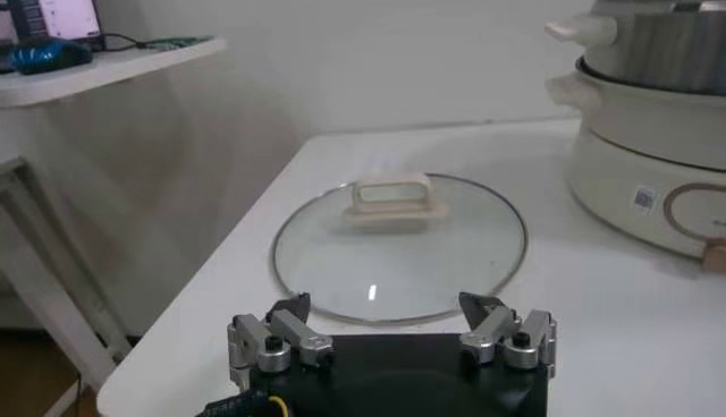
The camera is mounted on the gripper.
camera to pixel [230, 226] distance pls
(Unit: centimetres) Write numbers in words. ninety-five centimetres
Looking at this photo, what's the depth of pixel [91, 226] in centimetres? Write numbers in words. one hundred four centimetres
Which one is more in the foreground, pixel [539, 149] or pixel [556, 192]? pixel [556, 192]
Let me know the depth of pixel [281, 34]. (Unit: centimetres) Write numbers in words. seventy centimetres
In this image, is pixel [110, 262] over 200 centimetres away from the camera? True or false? false
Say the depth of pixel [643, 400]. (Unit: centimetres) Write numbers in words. twenty-four centimetres
